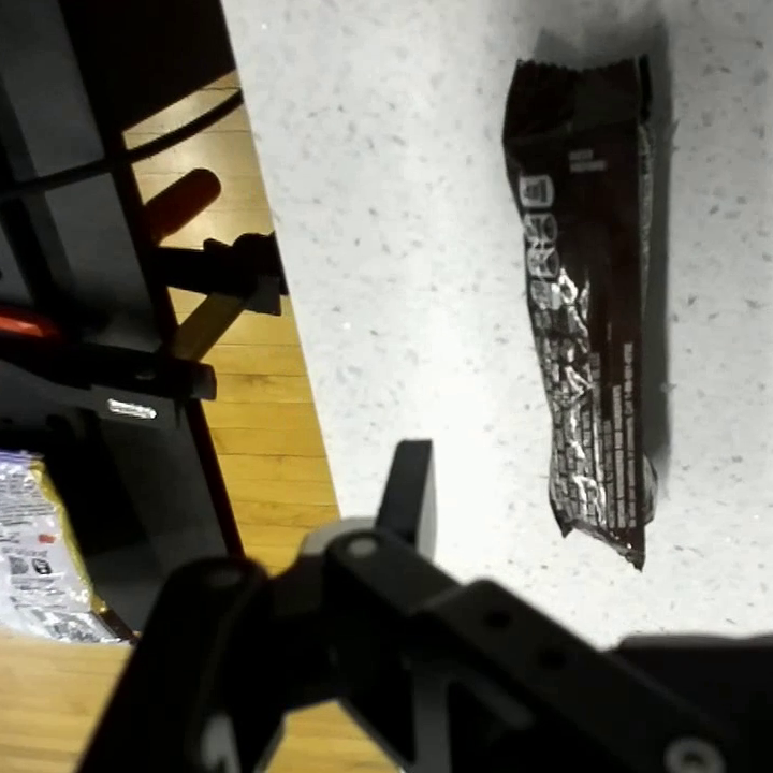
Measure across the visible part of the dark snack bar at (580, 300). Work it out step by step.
Real size ≈ 12.3 cm
Edge pixels: (575, 71), (587, 532)
Size in pixels = √((587 − 575)² + (532 − 71)²) = 461 px
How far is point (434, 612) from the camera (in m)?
0.09
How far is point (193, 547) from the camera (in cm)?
41.0
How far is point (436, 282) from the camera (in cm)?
21.8
